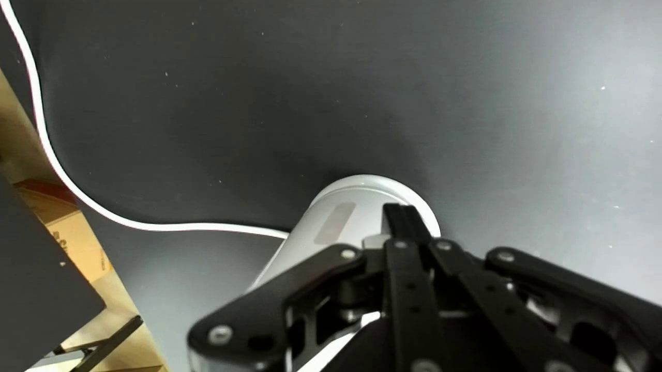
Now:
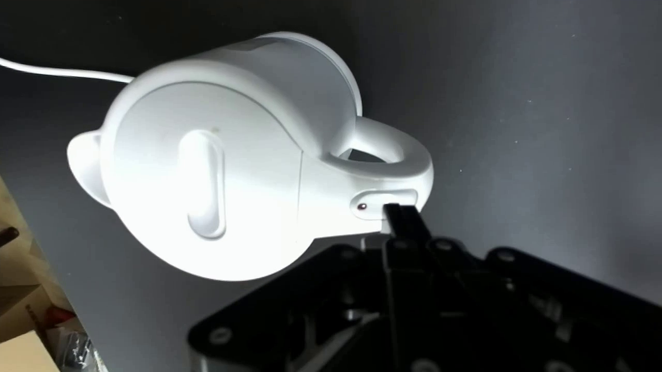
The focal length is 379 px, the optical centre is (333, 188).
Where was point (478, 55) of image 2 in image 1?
[549, 171]
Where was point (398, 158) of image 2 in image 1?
hidden
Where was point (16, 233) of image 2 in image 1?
[141, 321]
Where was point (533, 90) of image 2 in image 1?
[619, 196]
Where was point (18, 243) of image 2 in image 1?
[143, 330]
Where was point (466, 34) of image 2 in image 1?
[532, 154]
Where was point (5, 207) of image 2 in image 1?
[128, 300]
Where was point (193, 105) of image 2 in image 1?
hidden
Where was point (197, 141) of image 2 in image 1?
hidden
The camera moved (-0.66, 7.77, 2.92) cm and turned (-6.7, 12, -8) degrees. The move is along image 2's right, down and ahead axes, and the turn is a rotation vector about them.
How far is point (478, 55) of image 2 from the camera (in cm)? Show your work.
Match in image 1: (549, 171)
Lens distortion: small
With the camera's turn undone = (549, 171) rotated by (6.7, -12, 8) degrees = (458, 152)
Parallax in y = 152 − 55 = 97 px
Pixels from centre = 152 − 188 = -36 px
Depth = (focal length × move down − pixels from centre × move ahead) / parallax = (379 × 7.77 − (-36) × 2.92) / 97 = (2944.83 − (-105.12)) / 97 = 3049.95 / 97 = 31.4 cm
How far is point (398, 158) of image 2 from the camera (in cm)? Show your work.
Match in image 1: hidden, so can't triangulate
Estimated depth ≈ 25.3 cm
